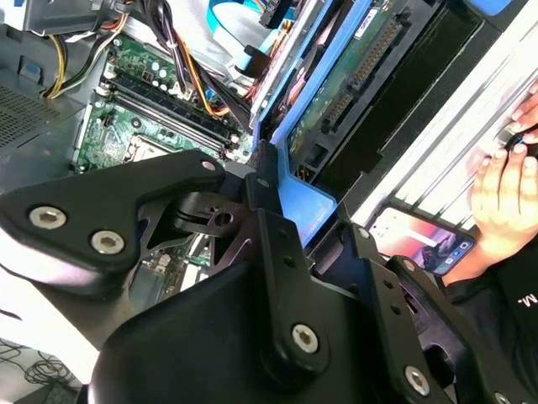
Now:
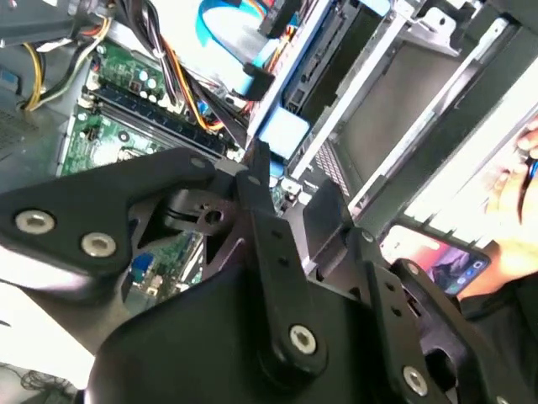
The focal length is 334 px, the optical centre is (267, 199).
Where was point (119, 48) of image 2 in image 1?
[133, 41]
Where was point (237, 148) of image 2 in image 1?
[241, 133]
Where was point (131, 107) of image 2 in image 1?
[144, 94]
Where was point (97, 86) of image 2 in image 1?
[114, 75]
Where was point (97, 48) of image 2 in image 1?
[113, 41]
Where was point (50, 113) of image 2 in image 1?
[68, 101]
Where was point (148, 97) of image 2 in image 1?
[159, 86]
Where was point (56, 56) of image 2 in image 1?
[76, 49]
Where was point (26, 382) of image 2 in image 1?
[30, 376]
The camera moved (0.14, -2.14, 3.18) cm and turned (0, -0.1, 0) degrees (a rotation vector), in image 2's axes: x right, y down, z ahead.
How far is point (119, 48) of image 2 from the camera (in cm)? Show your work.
In image 1: (133, 41)
Lens distortion: small
With the camera's turn undone = (133, 41) rotated by (0, 0.1, 0) degrees = (134, 41)
Disparity in x = 134 - 119 = 15 px
Pixels from centre = 134 - 267 = -133 px
Depth = (focal length * move right - pixels from centre * move ahead) / disparity = (334 * 0.14 - (-133) * 3.18) / 15 = (46.76 - (-422.94)) / 15 = 469.7 / 15 = 31.3 cm
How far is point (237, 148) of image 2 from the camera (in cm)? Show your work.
In image 1: (241, 133)
Lens distortion: small
With the camera's turn undone = (241, 133) rotated by (0, 0.1, 0) degrees = (242, 133)
Disparity in y = 133 - 148 = -15 px
Pixels from centre = 133 - 199 = -66 px
Depth = (focal length * move down - pixels from centre * move ahead) / disparity = (334 * (-2.14) - (-66) * 3.18) / (-15) = (-714.76 - (-209.88)) / (-15) = -504.88 / (-15) = 33.7 cm
